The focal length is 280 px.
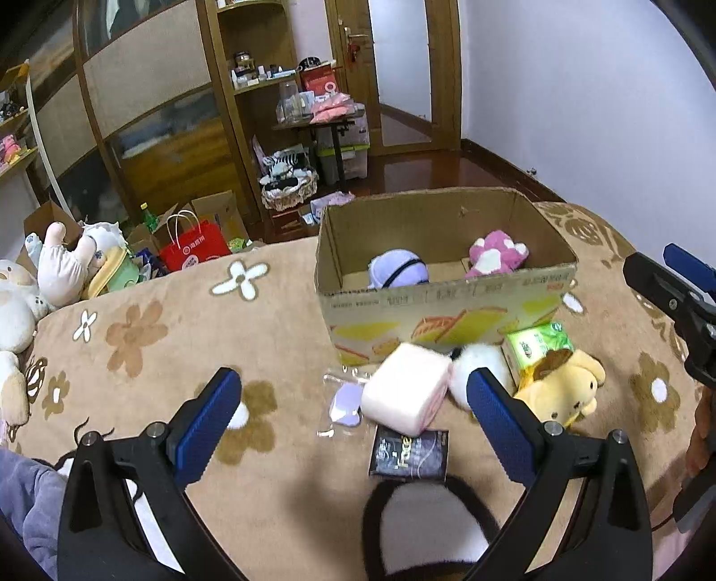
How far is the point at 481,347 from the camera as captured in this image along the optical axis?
229 mm

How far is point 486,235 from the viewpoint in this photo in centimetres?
33.5

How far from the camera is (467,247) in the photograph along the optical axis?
35.0 cm

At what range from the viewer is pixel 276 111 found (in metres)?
1.027

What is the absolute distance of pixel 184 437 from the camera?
2.39 inches

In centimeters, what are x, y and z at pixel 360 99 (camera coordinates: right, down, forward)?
(4.3, -127.7, 150.8)

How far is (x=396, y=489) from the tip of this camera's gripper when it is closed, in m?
0.152

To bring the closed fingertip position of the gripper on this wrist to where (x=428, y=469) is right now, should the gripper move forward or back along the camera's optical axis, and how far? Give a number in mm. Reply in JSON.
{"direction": "forward", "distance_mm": 54}

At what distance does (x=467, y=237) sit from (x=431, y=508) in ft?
1.034

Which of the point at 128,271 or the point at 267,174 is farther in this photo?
the point at 267,174

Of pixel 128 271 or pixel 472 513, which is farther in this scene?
pixel 128 271

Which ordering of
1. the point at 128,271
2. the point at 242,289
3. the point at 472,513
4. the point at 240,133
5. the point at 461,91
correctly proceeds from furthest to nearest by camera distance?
the point at 461,91, the point at 240,133, the point at 128,271, the point at 242,289, the point at 472,513

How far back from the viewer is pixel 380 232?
331 millimetres

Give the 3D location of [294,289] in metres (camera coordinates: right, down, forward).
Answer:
(-0.082, -0.004, 0.369)

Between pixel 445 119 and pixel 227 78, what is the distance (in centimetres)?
157.5

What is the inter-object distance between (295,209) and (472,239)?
3.260 ft

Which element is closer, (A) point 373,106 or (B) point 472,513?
(B) point 472,513

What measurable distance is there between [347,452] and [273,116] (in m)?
1.469

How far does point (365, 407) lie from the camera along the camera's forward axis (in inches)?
8.02

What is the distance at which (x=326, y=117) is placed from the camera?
3.010 feet

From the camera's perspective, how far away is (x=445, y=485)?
18.6cm

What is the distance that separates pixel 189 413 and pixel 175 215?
0.917 meters

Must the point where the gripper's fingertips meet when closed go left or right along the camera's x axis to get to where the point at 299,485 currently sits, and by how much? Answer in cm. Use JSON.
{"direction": "left", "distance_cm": 4.9}

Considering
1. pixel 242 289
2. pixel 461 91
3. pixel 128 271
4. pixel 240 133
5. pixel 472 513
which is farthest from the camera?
pixel 461 91

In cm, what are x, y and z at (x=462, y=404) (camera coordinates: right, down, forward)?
(9.7, 10.0, 21.9)

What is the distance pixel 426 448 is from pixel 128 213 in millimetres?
1657

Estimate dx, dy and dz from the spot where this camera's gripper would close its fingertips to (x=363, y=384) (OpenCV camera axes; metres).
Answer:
(0.009, 0.057, 0.134)
